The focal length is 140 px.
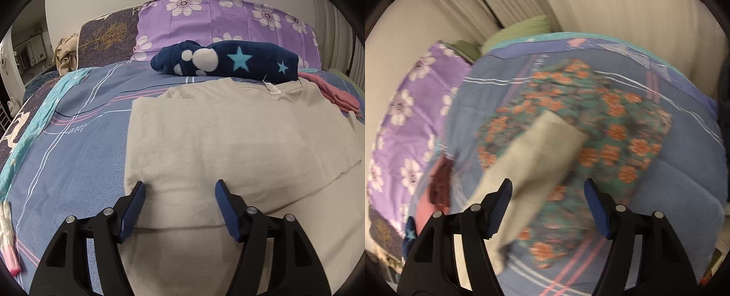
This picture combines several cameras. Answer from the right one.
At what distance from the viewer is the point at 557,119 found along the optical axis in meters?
0.16

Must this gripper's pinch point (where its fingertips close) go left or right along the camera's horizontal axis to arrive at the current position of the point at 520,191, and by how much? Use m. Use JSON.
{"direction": "left", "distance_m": 0.029}

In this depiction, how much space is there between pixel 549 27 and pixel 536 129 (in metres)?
0.54

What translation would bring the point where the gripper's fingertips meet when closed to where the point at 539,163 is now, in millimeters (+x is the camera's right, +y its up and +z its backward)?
(-9, 17, -13)

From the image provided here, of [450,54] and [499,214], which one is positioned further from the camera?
[450,54]

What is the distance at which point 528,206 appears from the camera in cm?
12.6

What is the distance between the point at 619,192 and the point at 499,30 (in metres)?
1.07

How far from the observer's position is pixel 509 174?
154 millimetres

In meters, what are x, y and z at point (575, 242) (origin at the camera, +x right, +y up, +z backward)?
(0.024, -0.086, -0.100)

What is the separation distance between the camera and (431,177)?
10.14 inches

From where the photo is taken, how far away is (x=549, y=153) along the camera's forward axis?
143 millimetres

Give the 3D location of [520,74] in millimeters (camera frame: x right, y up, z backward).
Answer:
(-73, 189, -338)

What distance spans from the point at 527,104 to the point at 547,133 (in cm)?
7.8

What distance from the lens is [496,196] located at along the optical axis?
0.09m

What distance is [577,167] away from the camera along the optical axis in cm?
12.5

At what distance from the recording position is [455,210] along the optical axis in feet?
0.68

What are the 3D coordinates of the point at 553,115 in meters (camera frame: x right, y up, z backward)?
(0.007, 0.035, -0.164)

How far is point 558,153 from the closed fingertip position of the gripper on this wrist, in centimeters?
3.1

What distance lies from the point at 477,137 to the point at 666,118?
0.32 m

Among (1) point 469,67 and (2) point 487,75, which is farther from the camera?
(1) point 469,67

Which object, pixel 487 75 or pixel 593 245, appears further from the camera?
pixel 487 75

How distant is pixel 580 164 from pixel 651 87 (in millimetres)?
168

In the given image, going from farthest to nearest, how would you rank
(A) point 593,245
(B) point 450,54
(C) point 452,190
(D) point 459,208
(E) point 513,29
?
(B) point 450,54 > (E) point 513,29 > (C) point 452,190 > (D) point 459,208 > (A) point 593,245

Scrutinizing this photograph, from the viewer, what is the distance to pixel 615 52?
222 mm

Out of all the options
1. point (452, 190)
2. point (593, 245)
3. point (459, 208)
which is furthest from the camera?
point (452, 190)

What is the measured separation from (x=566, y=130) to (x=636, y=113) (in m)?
0.08

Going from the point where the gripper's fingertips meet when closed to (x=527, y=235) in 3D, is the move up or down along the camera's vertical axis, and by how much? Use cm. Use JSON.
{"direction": "down", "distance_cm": 5.1}
